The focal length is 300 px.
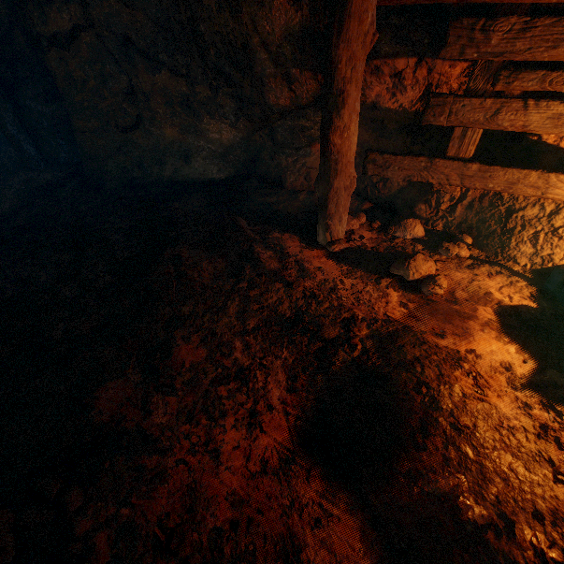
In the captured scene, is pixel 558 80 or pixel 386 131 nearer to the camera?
pixel 558 80

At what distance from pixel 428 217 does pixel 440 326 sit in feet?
5.54

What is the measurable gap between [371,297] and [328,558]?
2.10m

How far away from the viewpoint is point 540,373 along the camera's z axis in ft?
7.30

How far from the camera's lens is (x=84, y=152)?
179 inches

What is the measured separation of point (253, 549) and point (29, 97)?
21.7 feet

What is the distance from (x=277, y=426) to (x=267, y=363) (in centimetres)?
52

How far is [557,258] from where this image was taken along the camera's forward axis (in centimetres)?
296

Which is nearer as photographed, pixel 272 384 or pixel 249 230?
pixel 272 384

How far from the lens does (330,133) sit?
2.69 metres

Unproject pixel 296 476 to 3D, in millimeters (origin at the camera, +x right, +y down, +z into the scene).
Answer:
(101, 1294, 2009)

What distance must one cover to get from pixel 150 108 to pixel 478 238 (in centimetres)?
466

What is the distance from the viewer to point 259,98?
3.67 metres

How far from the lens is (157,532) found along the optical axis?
183 centimetres

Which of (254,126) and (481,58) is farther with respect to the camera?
(254,126)

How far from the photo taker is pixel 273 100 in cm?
357

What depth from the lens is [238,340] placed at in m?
2.77

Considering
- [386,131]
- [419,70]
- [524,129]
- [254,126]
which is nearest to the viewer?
[524,129]

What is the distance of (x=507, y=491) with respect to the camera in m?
1.79

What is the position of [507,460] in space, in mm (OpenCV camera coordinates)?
(1417, 1120, 1885)

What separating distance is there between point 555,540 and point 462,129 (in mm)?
2956

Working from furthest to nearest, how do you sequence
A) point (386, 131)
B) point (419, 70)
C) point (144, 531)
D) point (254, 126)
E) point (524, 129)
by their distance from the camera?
1. point (254, 126)
2. point (386, 131)
3. point (419, 70)
4. point (524, 129)
5. point (144, 531)

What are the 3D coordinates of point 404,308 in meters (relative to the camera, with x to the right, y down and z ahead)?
(1.23, 0.26, 2.99)
